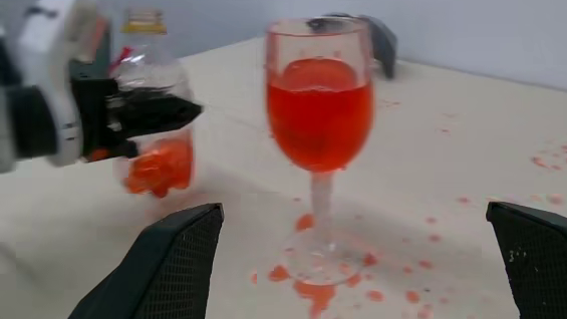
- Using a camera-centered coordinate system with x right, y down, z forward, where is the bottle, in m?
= (-0.132, -0.085, 0.306)
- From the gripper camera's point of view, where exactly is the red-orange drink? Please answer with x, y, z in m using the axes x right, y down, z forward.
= (0.002, -0.035, 0.217)
